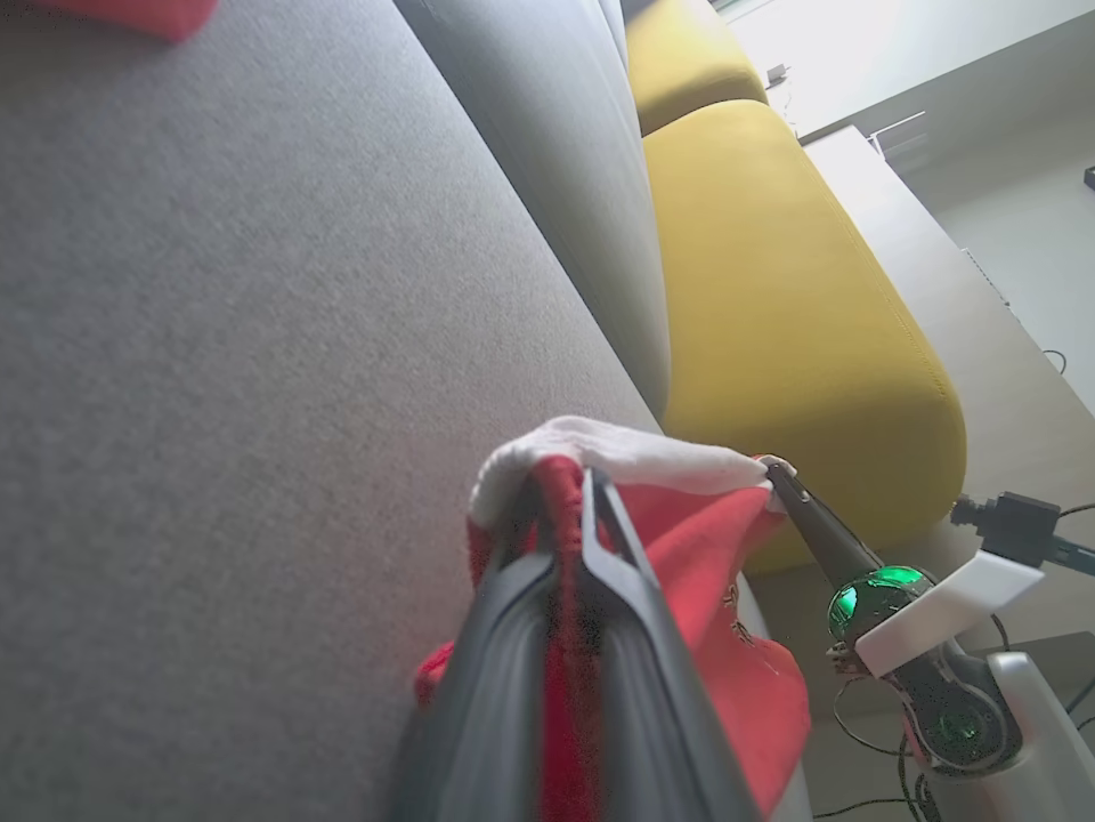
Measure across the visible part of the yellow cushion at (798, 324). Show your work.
Physical size ~ 35.4 cm
Opposite edges: (667, 407), (883, 272)
Size in pixels = sqrt((883 - 667)**2 + (407 - 272)**2) = 255 px
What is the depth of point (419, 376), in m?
0.165
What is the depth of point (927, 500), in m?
0.725
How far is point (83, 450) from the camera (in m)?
0.085
